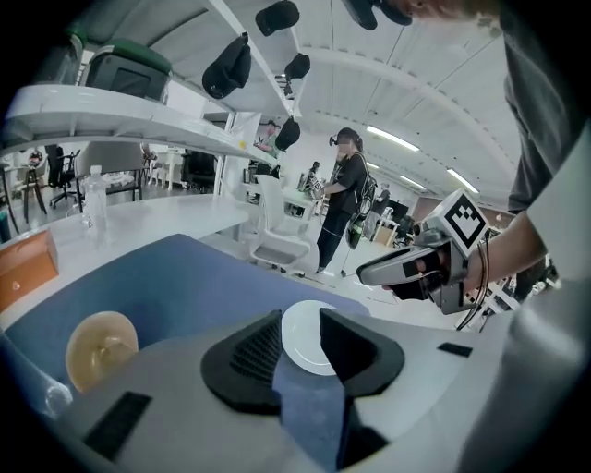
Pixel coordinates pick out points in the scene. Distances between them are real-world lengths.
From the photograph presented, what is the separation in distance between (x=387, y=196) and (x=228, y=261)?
12.241ft

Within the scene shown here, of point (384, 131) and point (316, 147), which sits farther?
point (316, 147)

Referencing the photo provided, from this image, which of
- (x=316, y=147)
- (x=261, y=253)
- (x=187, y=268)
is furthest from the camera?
(x=316, y=147)

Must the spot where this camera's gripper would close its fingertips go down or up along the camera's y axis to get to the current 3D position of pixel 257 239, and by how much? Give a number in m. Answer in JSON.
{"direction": "up", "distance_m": 0.048}

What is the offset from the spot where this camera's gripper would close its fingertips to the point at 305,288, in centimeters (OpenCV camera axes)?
(1.0, 7.3, 23.1)

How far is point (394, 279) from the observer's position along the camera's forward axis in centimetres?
15.8

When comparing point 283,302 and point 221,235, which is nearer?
point 283,302

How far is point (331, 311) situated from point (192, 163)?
211.3 centimetres

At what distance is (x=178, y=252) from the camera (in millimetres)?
309

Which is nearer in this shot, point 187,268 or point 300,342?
point 300,342

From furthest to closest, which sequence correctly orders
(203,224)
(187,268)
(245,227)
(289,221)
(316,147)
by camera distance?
(316,147), (245,227), (289,221), (203,224), (187,268)

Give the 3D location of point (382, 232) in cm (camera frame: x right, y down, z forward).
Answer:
(239.1, -18.9, 357.5)

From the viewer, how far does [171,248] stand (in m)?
0.312

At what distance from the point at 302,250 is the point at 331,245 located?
1.942 ft

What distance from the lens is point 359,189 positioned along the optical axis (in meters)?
1.143

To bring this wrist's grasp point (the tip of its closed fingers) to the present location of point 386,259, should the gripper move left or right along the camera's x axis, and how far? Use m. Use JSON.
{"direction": "right", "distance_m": 0.120}

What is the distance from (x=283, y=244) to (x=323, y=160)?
4.095 meters

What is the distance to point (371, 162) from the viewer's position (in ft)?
13.219

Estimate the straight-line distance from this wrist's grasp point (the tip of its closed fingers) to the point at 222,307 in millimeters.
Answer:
204

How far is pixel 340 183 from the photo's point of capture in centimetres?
110.9

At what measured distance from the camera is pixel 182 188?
2.465 metres

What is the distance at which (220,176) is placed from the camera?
1238mm

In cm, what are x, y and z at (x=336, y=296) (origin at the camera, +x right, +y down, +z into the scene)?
(10.0, 15.0, 34.2)

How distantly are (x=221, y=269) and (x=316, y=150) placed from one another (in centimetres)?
463.1

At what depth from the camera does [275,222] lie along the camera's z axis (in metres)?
1.020

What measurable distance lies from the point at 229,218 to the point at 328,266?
1460mm

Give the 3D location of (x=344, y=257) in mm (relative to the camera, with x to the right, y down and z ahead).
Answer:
(786, 309, 2259)
